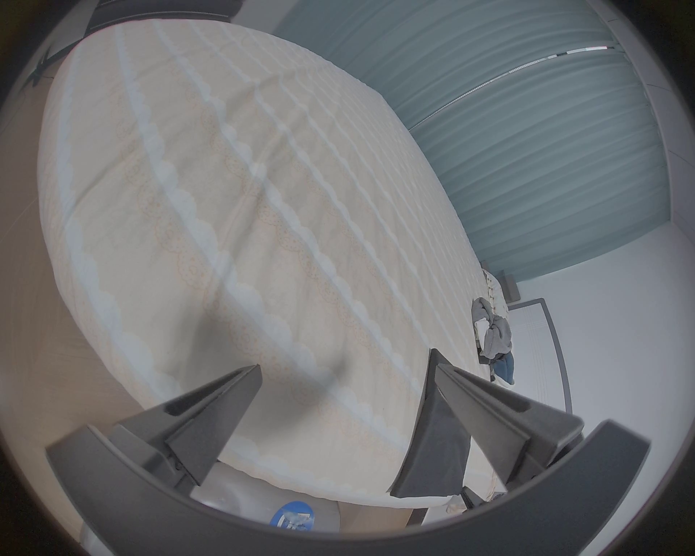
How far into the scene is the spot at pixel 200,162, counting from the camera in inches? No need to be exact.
Roughly 4 in.
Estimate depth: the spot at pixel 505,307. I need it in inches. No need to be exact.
Roughly 44 in.
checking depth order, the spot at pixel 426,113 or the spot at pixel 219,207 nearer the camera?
The spot at pixel 219,207.
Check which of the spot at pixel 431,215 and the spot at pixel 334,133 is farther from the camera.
The spot at pixel 431,215.
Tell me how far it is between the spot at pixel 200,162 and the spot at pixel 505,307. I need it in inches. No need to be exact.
Roughly 66 in.
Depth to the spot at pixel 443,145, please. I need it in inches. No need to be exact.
Roughly 44 in.
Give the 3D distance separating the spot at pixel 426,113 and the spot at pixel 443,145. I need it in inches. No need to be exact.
Roughly 11 in.
